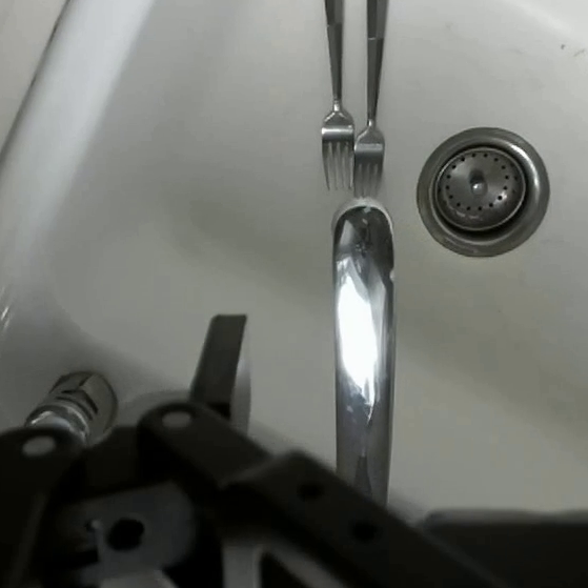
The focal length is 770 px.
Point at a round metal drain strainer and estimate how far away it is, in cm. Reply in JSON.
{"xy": [480, 188], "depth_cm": 67.7}
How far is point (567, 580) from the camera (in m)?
0.086
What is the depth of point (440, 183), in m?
0.677
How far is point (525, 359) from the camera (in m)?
0.697
